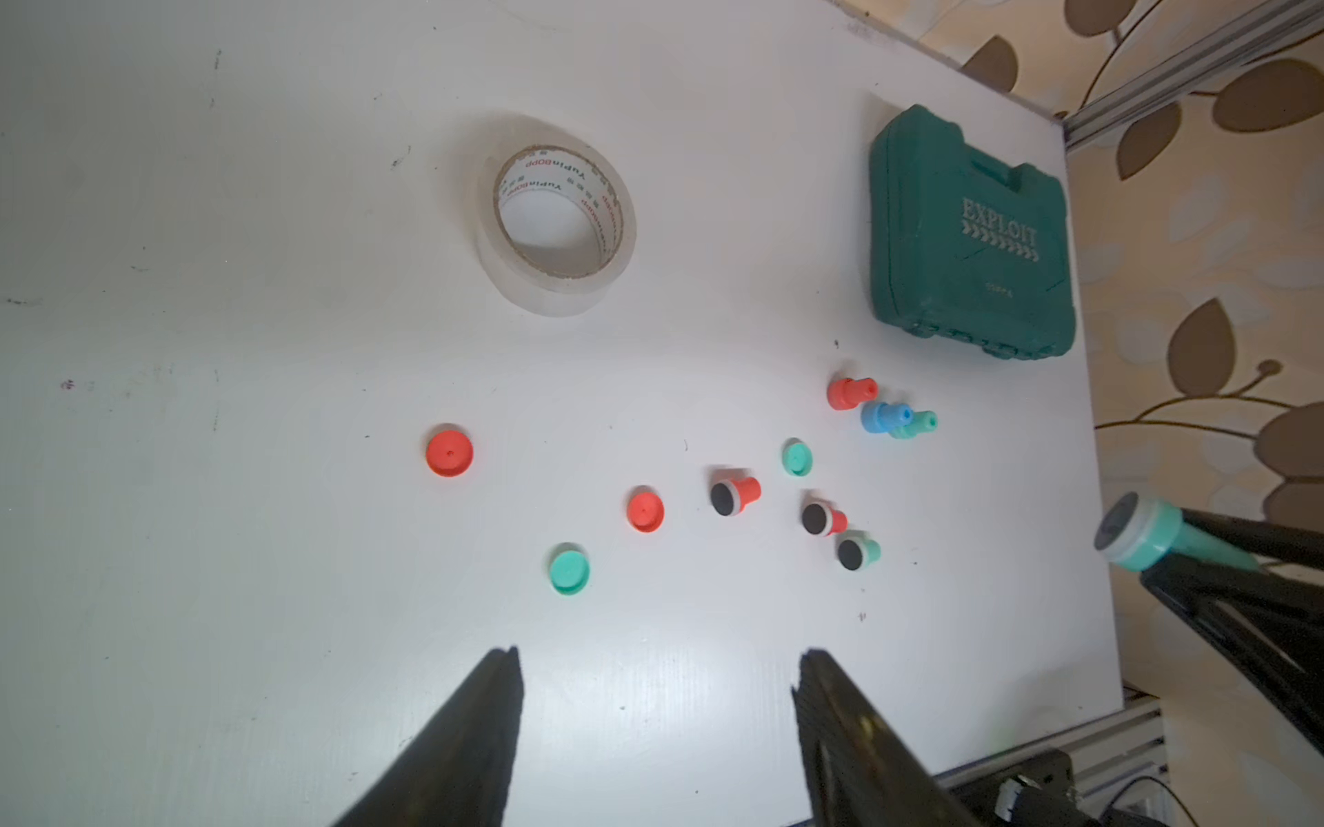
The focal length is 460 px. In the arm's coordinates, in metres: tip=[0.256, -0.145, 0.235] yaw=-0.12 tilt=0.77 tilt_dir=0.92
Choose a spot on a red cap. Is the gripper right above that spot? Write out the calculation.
Red cap: at (848, 391)
Going straight down, the gripper lands at: (509, 557)
Offset right in the picture ~ 0.269 m
Offset up in the picture ~ 0.116 m
Picture right, in the arm's axes = (cos(yaw), sin(yaw)) = (cos(-0.12), sin(-0.12)) = (0.993, -0.120)
Picture up, in the arm's axes = (-sin(yaw), cos(yaw)) = (0.120, 0.993)
Move = offset right * picture right + offset up * picture up = 0.269 * (0.993, -0.120) + 0.116 * (0.120, 0.993) = (0.281, 0.083) m
Goal = tip + move = (0.256, -0.145) + (0.281, 0.083) = (0.537, -0.062) m
Distance to move = sqrt(0.281**2 + 0.083**2) = 0.293 m
Lined up (within 0.02 m)? 0.293 >= 0.02, so no
